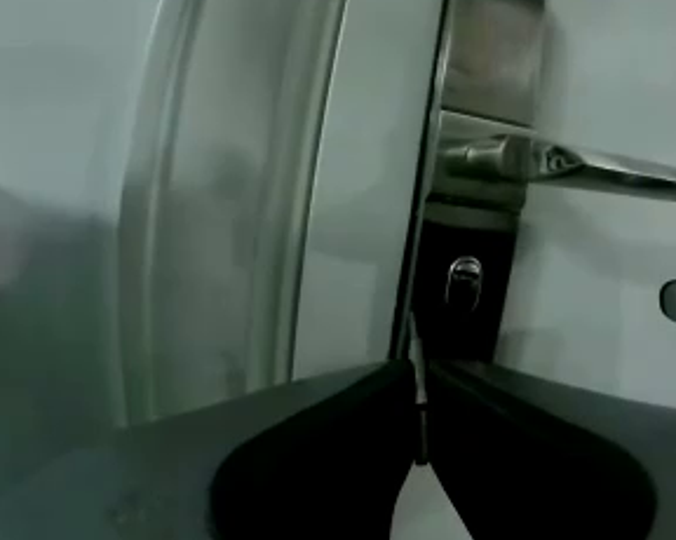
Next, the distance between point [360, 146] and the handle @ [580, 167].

11.5 cm

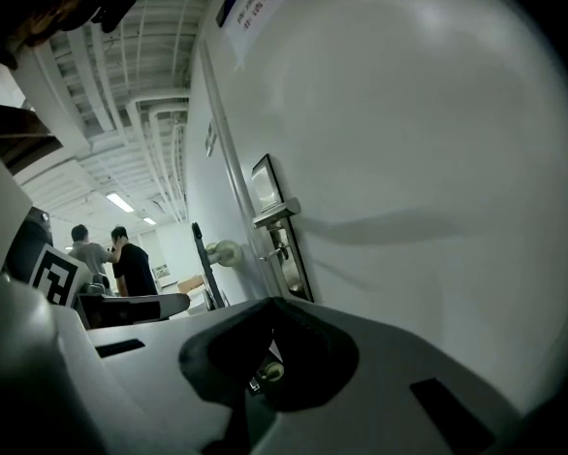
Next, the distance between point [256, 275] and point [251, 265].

4.5 cm

